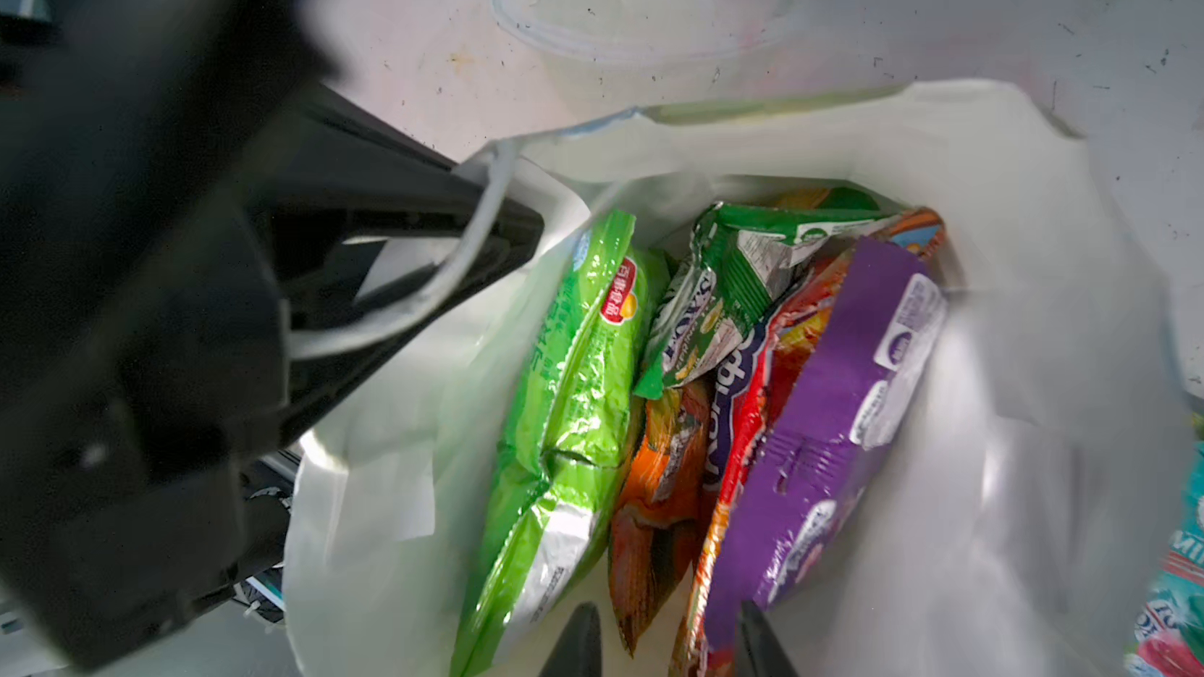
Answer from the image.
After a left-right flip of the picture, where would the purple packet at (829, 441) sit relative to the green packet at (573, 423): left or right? Left.
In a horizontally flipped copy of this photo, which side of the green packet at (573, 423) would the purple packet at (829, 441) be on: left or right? Left.
